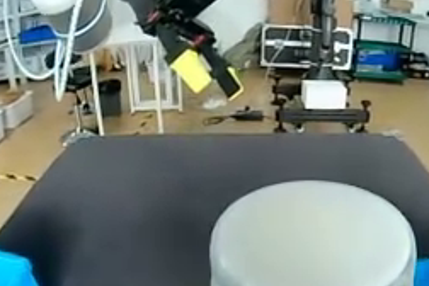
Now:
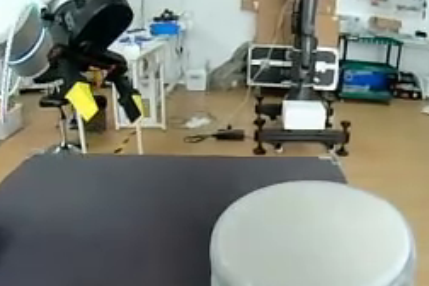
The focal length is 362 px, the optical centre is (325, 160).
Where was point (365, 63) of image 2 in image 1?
[378, 43]
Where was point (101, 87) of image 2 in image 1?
[111, 71]
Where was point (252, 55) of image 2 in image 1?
[266, 35]
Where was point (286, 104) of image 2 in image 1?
[306, 84]
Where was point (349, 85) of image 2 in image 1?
[363, 65]
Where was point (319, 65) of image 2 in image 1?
[336, 45]
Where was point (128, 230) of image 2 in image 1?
[217, 210]
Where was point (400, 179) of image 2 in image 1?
[421, 158]
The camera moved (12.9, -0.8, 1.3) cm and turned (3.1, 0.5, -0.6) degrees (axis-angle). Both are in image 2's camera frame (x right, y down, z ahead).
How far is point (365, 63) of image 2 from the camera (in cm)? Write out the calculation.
In image 1: (378, 43)
Lens distortion: too large to triangulate
Estimated depth ≈ 408.2 cm
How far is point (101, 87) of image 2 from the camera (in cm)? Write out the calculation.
In image 1: (111, 71)
Lens distortion: too large to triangulate
Estimated depth ≈ 370.3 cm
